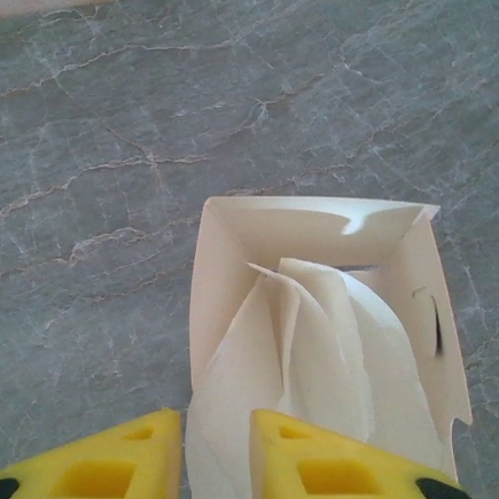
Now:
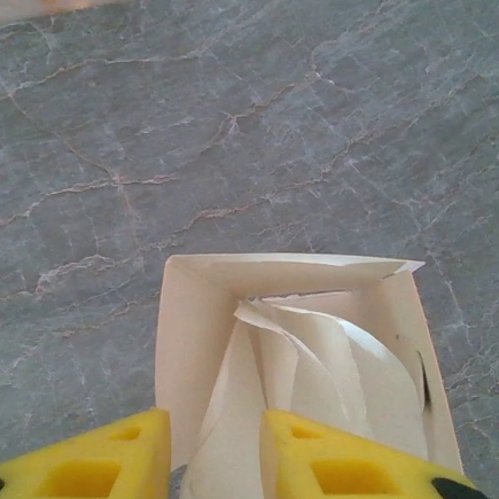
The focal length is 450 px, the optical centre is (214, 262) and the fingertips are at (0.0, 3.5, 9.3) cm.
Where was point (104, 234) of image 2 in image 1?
[137, 208]
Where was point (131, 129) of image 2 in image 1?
[166, 111]
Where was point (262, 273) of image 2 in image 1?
[285, 228]
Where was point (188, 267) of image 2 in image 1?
[221, 214]
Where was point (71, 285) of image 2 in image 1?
[103, 254]
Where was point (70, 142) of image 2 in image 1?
[108, 122]
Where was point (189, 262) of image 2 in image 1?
[222, 206]
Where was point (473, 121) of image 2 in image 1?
[496, 114]
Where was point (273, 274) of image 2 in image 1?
[296, 231]
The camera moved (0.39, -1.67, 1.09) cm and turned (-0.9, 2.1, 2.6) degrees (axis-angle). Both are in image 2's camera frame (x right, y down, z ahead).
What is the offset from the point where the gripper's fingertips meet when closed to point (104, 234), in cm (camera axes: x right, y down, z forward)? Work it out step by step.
Same point in image 1: (137, 208)
Lens distortion: small
Corrected for the turn = (137, 208) rotated by (0.9, -2.1, -2.6) degrees = (117, 204)
Shift in y = 204 - 234 = -30 px
Pixels from centre = 204 - 262 = -58 px
Depth = (focal length * move down - pixels from centre * move ahead) / shift = (450 * (-1.67) - (-58) * 1.09) / (-30) = (-751.5 - (-63.22)) / (-30) = -688.28 / (-30) = 22.9 cm
Right of the camera = (x - centre x) * depth / focal length = (104 - 214) * 22.9 / 450 = -5.6 cm
Down from the camera = (y - centre y) * depth / focal length = (234 - 262) * 22.9 / 450 = -1.4 cm
From the fingertips = (right, down, depth) - fingertips = (-5.6, -1.4, 22.9) - (0.0, 3.5, 9.3) = (-5.6, -4.9, 13.6) cm
Between the fingers? no
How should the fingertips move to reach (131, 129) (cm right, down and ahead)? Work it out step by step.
Same point in image 1: (166, 111)
Lens distortion: small
Corrected for the turn = (166, 111) rotated by (0.9, -2.1, -2.6) degrees = (142, 105)
Shift in y = 105 - 129 = -24 px
Pixels from centre = 105 - 262 = -157 px
Depth = (focal length * move down - pixels from centre * move ahead) / shift = (450 * (-1.67) - (-157) * 1.09) / (-24) = (-751.5 - (-171.13)) / (-24) = -580.37 / (-24) = 24.2 cm
Right of the camera = (x - centre x) * depth / focal length = (131 - 214) * 24.2 / 450 = -4.5 cm
Down from the camera = (y - centre y) * depth / focal length = (129 - 262) * 24.2 / 450 = -7.2 cm
From the fingertips = (right, down, depth) - fingertips = (-4.5, -7.2, 24.2) - (0.0, 3.5, 9.3) = (-4.5, -10.7, 14.9) cm
Between the fingers? no
